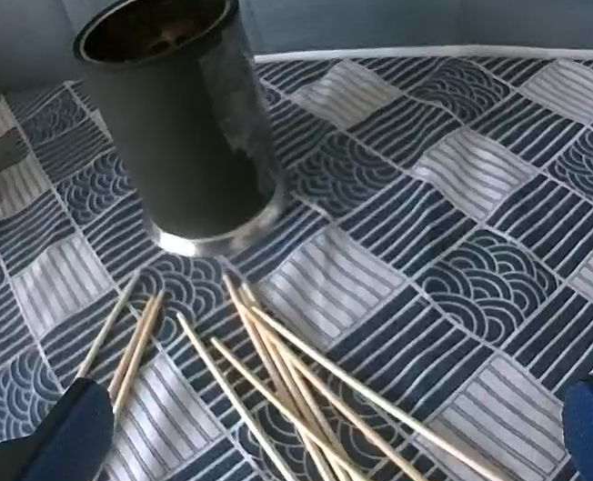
Which of the point at <120, 319> and the point at <437, 74> is at the front, depth-wise?
Answer: The point at <120, 319>
Which of the point at <125, 65> and the point at <239, 323> is at the front, depth-wise?
Answer: The point at <125, 65>
Which of the point at <492, 388> and the point at <176, 248> is at the front, depth-wise?
Answer: The point at <492, 388>
distance from the point at <176, 248> to the point at <215, 53>? In cm, please.
Answer: 16.3cm
what depth is the point at <215, 53> at
In cm, please.
Answer: 30.9cm
If you measured straight from the point at <125, 65> to the point at <239, 323> with a ruler, what would you get? In cm, please.
Answer: 18.0cm
